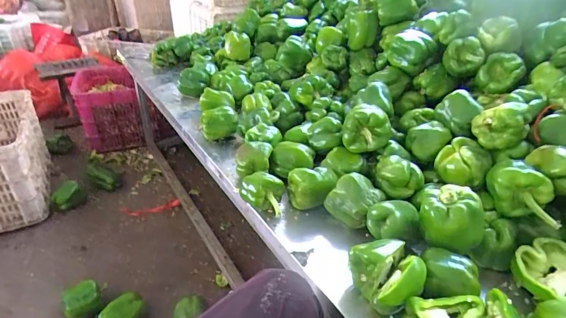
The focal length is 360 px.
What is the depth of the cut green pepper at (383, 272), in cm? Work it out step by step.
Edges: (349, 269), (426, 269)
Physical size ≈ 10.1 cm
Size in the image = 426 − 349 = 77 px
Depth = focal length × physical size / size in the image = 360 × 10.1 / 77 = 47.2 cm
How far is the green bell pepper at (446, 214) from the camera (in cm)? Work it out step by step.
Edges: (418, 220), (485, 221)
Physical size ≈ 9.3 cm
Size in the image = √((485 − 418)² + (221 − 220)²) = 67 px
Depth = focal length × physical size / size in the image = 360 × 9.3 / 67 = 50.0 cm
